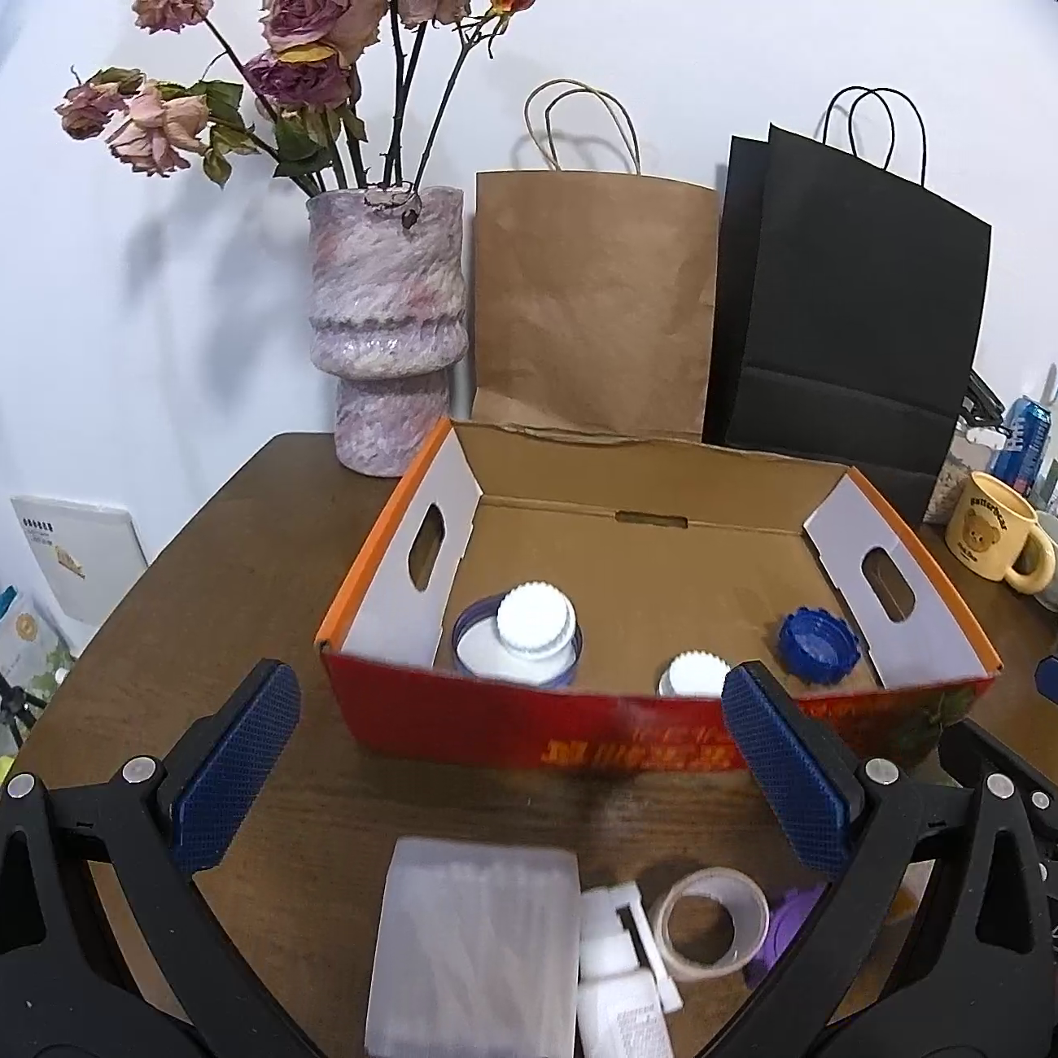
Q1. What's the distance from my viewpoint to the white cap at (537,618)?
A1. 25.1 cm.

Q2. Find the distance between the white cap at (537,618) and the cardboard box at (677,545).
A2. 15.2 cm.

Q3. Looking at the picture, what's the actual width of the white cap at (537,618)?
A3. 4.1 cm.

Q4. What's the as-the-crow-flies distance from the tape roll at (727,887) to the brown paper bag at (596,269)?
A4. 40.2 cm.

